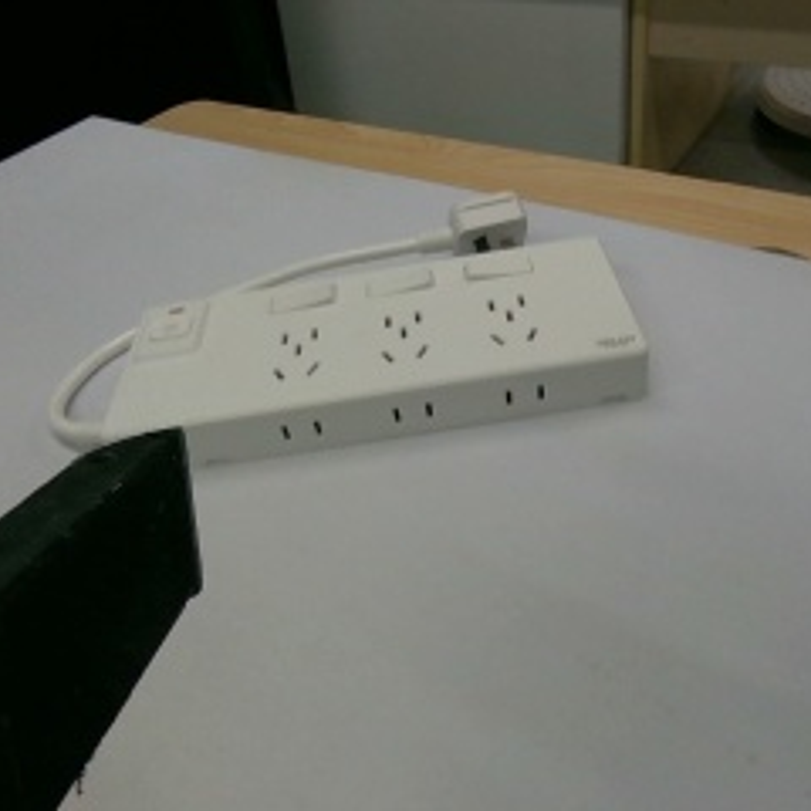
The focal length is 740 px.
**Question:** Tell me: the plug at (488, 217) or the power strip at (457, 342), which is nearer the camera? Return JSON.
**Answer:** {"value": "power strip"}

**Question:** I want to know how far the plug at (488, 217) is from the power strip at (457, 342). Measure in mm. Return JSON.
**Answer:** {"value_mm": 86}

